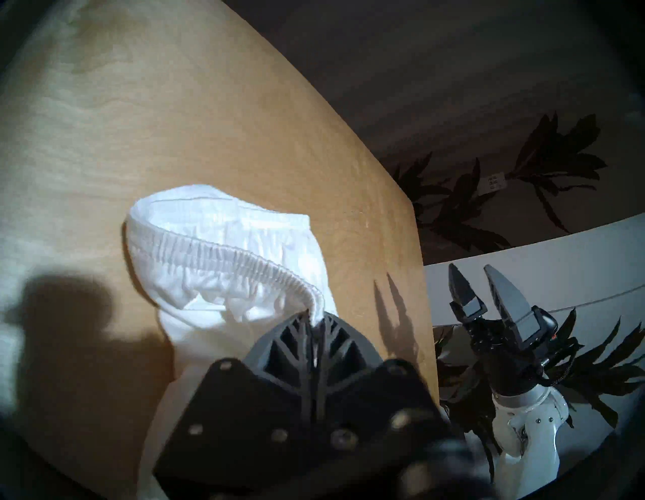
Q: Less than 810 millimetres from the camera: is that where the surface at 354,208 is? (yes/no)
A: yes
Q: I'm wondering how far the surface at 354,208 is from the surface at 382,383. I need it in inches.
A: 12.2 inches
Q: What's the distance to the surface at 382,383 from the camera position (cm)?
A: 6.8 centimetres
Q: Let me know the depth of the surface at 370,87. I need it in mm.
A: 879 millimetres
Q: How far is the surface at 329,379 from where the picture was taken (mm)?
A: 78 millimetres
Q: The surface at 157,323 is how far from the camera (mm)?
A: 124 millimetres
